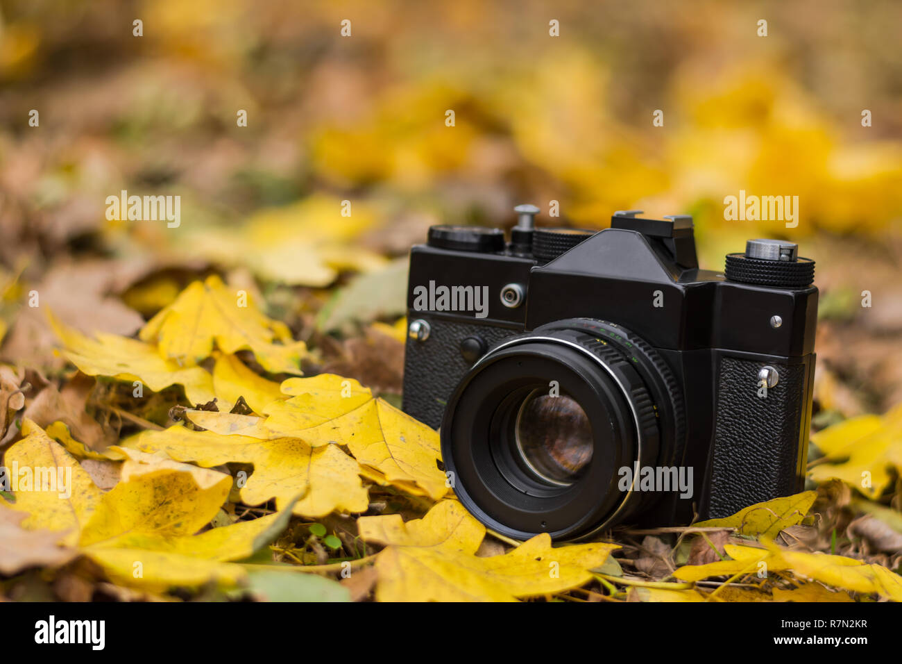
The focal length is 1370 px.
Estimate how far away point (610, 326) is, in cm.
41.9
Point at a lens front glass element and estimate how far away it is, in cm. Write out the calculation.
Position in the image: (554, 437)
Endpoints: (535, 389), (570, 483)
Size in the image = √((570 − 535)² + (483 − 389)²) = 100 px
Physical size ≈ 3.1 cm
Distance from the camera = focal length × physical size / size in the image = 1370 × 3.1 / 100 = 42.5 cm
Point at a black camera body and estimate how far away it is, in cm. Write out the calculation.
Position in the image: (609, 372)
Endpoints: (406, 354), (811, 390)
Size in the image = √((811 − 406)² + (390 − 354)²) = 407 px
Physical size ≈ 12.4 cm
Distance from the camera = focal length × physical size / size in the image = 1370 × 12.4 / 407 = 41.7 cm
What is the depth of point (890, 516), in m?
0.447
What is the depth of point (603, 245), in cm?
42.7
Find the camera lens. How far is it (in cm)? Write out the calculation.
Position in the image: (560, 429)
Endpoints: (454, 489), (668, 369)
Size in the image = √((668 − 454)² + (489 − 369)²) = 245 px
Physical size ≈ 7.3 cm
Distance from the camera = focal length × physical size / size in the image = 1370 × 7.3 / 245 = 40.8 cm
